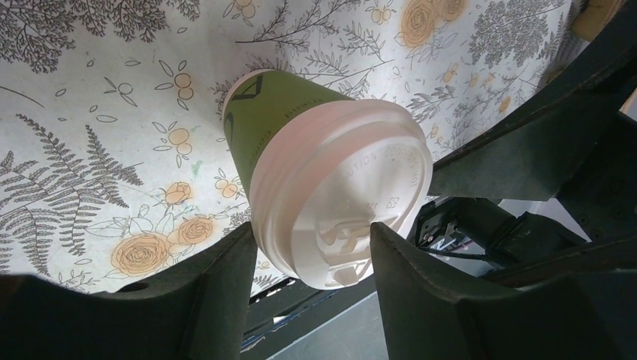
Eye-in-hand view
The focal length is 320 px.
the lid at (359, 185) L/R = Right.
